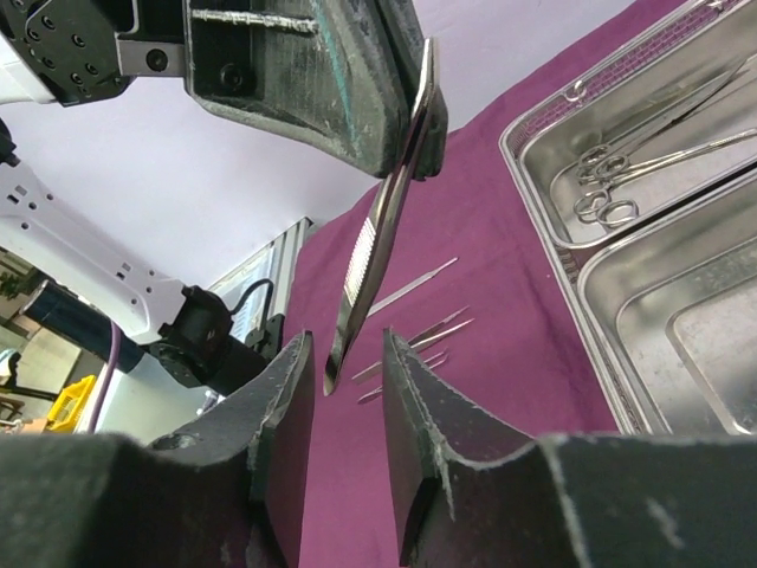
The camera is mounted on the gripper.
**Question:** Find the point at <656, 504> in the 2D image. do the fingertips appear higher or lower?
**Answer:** In the 2D image, the fingertips appear higher than the point at <656, 504>.

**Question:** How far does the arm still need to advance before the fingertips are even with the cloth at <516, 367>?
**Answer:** 10.9 centimetres.

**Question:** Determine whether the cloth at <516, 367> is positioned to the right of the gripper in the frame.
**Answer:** Yes.

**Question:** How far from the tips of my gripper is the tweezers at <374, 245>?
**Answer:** 5.0 centimetres from the fingertips.

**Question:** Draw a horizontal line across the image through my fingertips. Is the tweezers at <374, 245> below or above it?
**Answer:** In the image, the tweezers at <374, 245> is above the fingertips.

